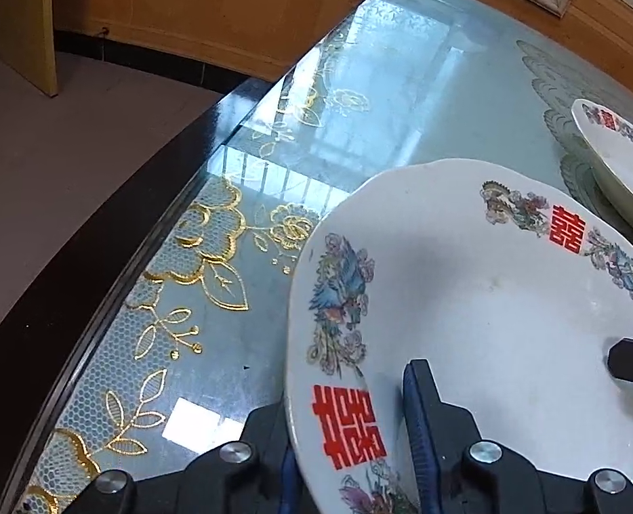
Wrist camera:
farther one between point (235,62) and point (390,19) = Point (235,62).
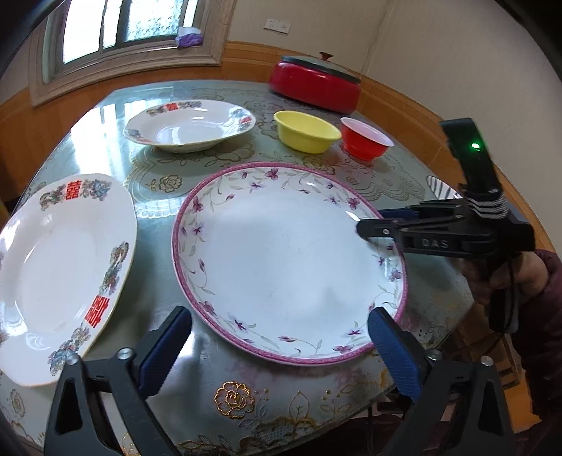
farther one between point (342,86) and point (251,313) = Point (342,86).
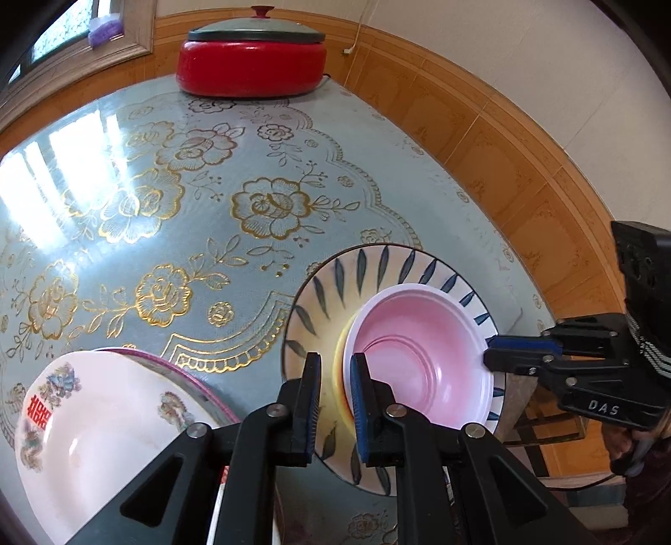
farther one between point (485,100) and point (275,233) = Point (485,100).
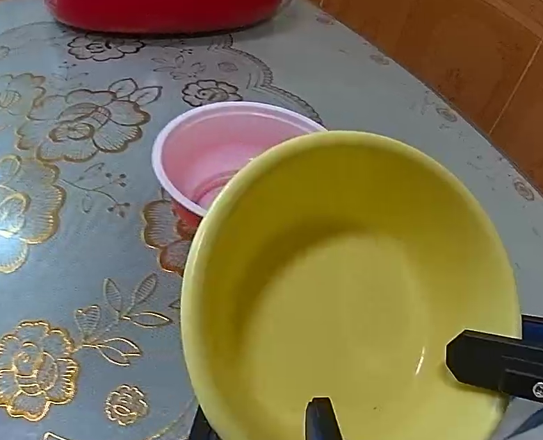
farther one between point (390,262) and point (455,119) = Point (455,119).
